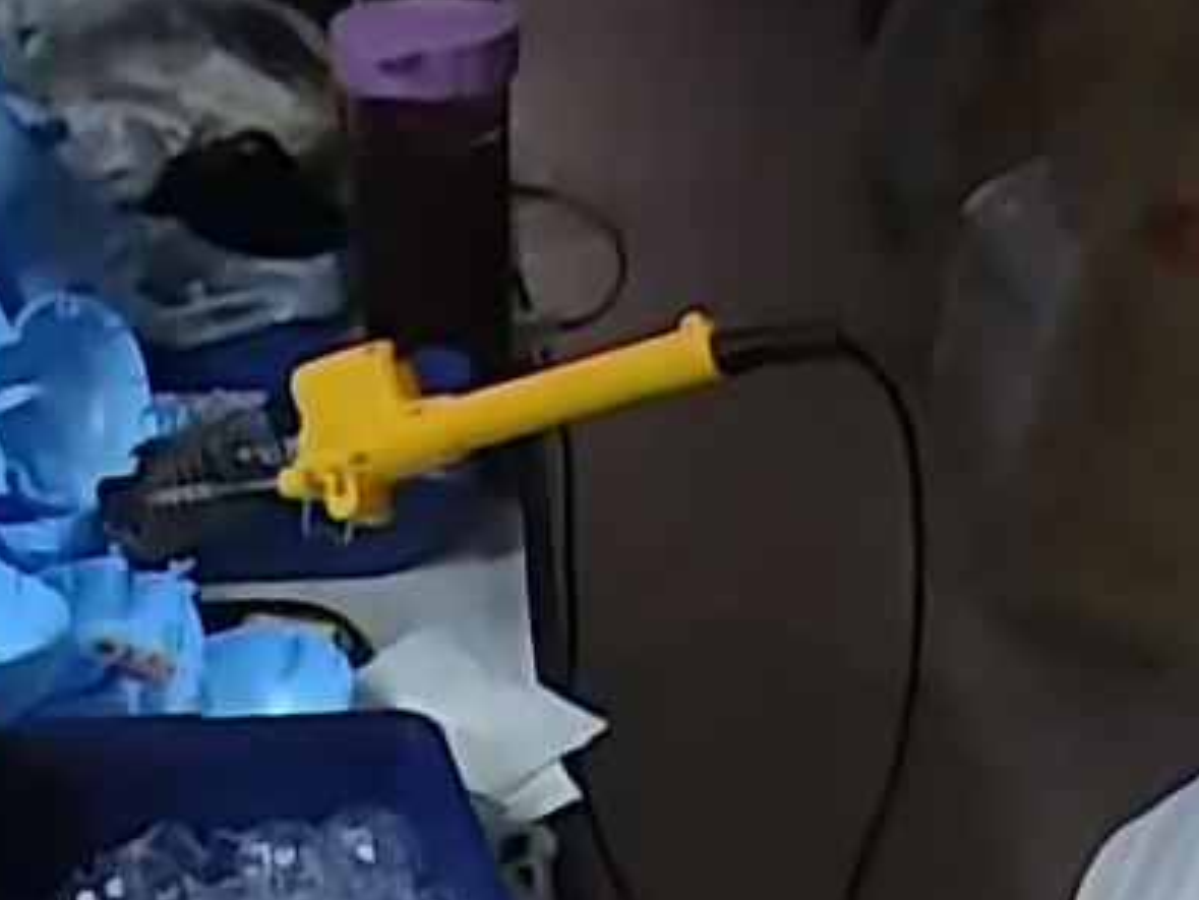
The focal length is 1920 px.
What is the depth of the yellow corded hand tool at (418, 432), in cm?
56.1
